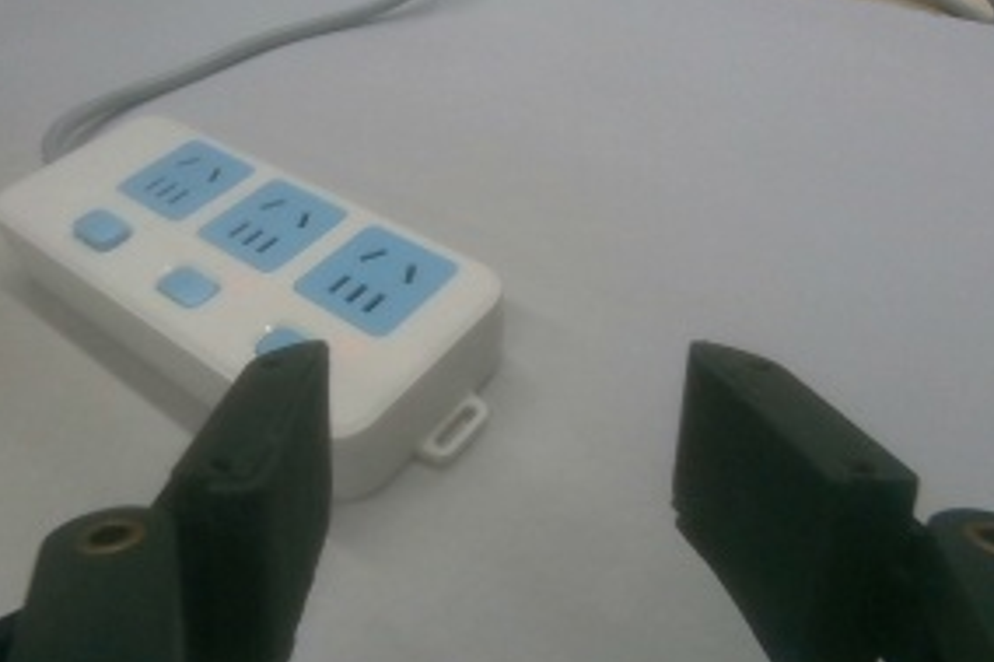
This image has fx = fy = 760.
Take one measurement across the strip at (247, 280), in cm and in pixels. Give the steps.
True size ≈ 7.4 cm
Endpoints: (180, 384), (310, 184)
Size in pixels = √((310 − 180)² + (384 − 184)²) = 239 px
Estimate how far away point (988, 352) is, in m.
0.220
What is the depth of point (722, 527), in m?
0.088
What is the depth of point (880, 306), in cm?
23.5
